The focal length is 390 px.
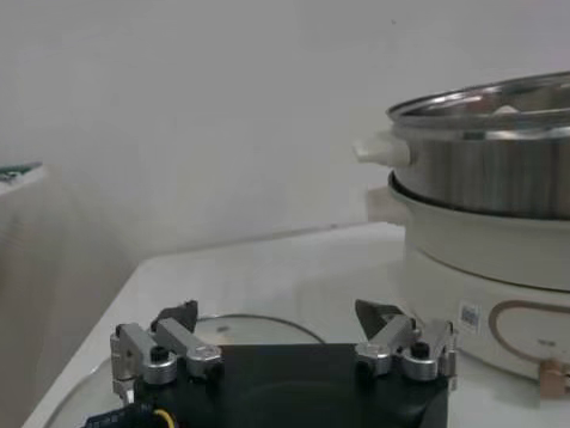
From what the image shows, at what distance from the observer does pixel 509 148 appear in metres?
0.272

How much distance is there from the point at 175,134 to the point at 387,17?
1.281 ft

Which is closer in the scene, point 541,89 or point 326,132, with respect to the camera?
point 541,89

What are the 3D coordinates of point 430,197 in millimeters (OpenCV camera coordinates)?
(121, -13, 339)

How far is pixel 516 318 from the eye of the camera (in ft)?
1.018

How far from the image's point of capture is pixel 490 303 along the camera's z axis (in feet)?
1.051

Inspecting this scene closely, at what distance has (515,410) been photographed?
31.4cm

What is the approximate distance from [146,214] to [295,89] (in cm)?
34.8

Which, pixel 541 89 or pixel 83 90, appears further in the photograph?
pixel 83 90

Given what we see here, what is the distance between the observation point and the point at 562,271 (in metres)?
0.283

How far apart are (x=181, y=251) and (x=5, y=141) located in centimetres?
36.9

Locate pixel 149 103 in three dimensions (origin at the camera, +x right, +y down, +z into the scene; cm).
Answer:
(-23.0, -18.7, 65.0)

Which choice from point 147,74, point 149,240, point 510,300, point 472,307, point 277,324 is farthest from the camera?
point 149,240

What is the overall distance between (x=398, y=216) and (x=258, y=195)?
14.23 inches

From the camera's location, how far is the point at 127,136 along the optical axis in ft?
2.185

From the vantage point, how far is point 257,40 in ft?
2.047

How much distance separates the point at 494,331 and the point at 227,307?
0.311 meters

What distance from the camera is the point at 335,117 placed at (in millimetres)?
666

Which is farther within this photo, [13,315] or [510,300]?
[13,315]

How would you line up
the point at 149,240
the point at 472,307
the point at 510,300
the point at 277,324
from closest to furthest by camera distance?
the point at 510,300 < the point at 472,307 < the point at 277,324 < the point at 149,240

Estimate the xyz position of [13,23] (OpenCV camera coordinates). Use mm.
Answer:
(-442, -310, 603)

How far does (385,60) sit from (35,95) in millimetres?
589

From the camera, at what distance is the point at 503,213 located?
0.290 metres
